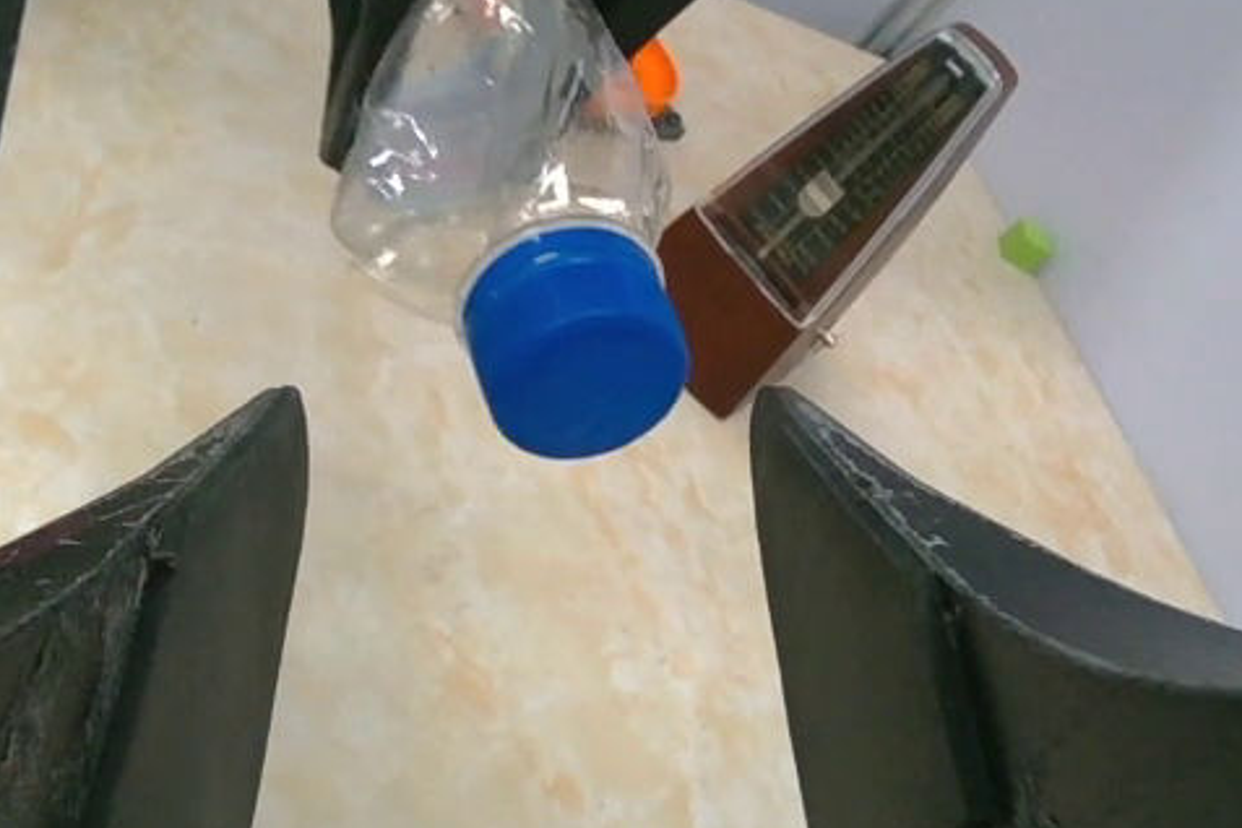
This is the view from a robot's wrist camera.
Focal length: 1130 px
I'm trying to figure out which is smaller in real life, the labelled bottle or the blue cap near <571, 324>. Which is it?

the blue cap

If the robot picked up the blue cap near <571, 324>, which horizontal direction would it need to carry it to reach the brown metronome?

right

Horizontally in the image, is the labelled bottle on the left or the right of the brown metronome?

left

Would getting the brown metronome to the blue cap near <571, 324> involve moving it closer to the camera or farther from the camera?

closer

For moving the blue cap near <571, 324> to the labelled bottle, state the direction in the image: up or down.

up

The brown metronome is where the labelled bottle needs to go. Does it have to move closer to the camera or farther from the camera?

farther

